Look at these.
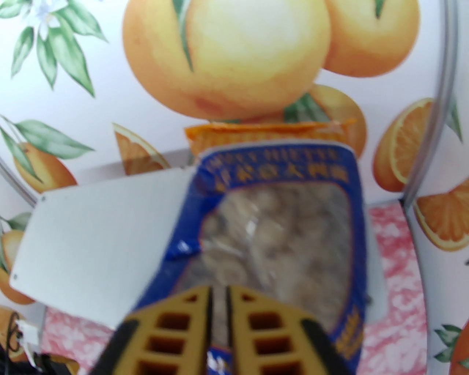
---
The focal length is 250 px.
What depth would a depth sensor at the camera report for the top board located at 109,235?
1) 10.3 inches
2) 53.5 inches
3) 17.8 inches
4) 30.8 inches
1
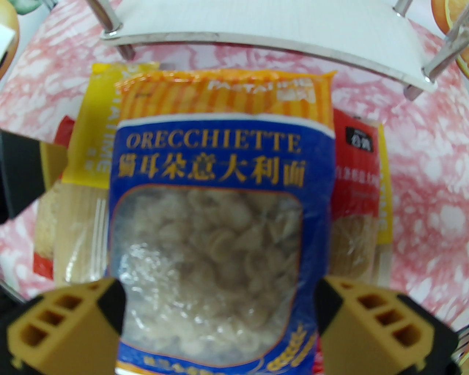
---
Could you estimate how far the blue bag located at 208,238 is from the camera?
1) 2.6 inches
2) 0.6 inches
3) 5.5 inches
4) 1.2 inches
3
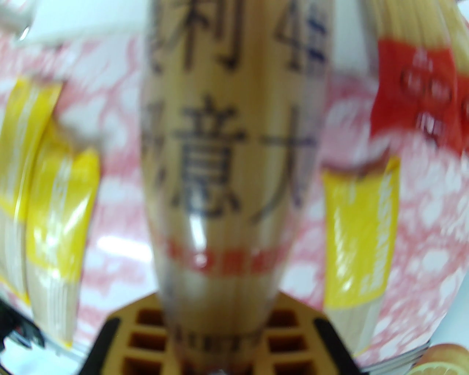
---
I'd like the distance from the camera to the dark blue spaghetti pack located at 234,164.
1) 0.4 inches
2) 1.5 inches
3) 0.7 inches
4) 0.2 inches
2
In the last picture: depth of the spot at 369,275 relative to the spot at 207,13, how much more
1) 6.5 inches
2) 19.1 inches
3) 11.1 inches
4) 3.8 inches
1
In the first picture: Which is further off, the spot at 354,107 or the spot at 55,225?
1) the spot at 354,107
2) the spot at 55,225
1
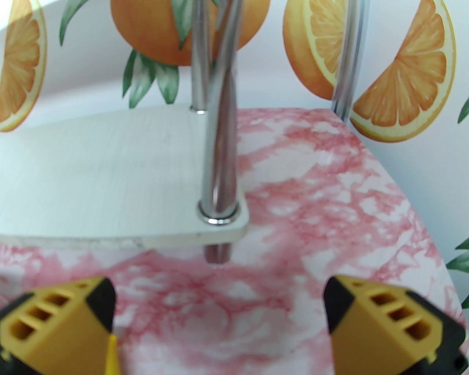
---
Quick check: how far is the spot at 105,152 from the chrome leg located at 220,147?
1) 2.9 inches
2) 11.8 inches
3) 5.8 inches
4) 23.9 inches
3
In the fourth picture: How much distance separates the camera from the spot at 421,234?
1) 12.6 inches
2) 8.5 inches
2
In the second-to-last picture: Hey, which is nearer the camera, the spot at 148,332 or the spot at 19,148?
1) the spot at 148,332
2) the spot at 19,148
1
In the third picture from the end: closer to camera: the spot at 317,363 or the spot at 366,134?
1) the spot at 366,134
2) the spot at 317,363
2
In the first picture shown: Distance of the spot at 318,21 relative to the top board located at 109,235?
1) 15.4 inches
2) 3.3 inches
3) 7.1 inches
1
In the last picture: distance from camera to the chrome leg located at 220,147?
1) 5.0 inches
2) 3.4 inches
1
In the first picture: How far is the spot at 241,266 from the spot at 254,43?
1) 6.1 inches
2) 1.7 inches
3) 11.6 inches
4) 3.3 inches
3
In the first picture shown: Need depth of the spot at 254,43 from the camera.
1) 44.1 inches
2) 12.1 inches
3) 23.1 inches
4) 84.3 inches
2
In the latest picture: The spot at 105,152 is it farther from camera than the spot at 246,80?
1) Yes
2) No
2
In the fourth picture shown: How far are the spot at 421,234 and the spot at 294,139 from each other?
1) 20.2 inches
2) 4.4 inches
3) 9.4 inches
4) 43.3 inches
3
